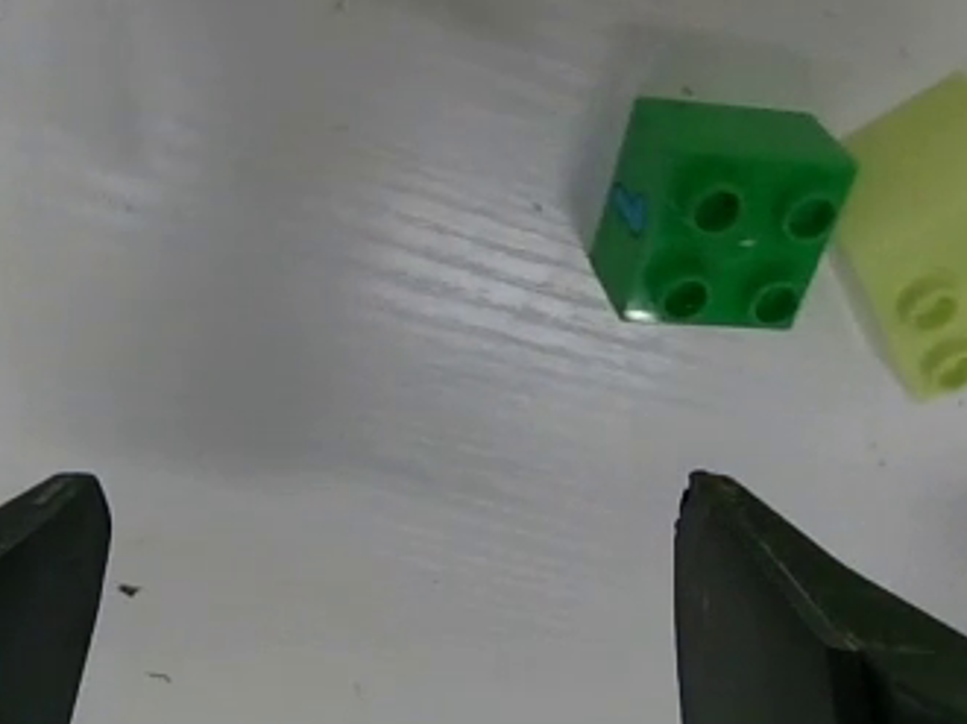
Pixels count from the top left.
1. If image x increased to the left instead, would the x of the lime brick seen at (945,230) minus the x of the dark green lego seen at (725,200) be negative or positive?
negative
2. Sweeping the dark green lego seen at (725,200) closer to the lime brick seen at (945,230): fingers go on which side of the dark green lego seen at (725,200), right or left, in the camera view?
left
